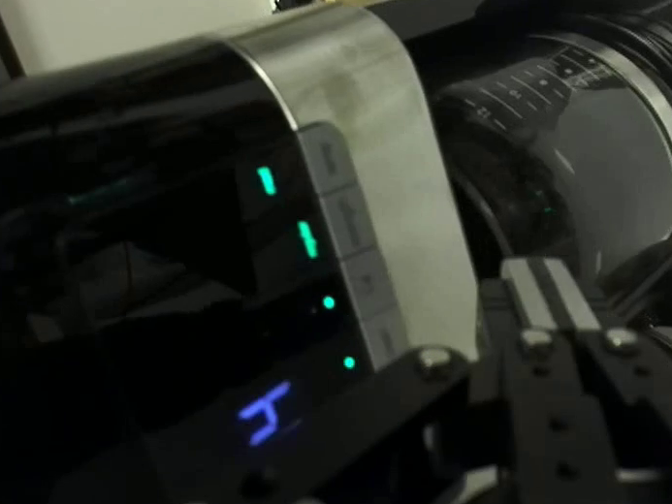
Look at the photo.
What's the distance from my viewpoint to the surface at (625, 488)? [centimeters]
8.9
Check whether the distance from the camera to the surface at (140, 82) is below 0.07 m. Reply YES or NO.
NO
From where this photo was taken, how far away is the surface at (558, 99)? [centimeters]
29.9
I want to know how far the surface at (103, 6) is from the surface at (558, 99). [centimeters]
35.0
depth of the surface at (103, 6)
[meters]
0.512
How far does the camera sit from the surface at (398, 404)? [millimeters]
109
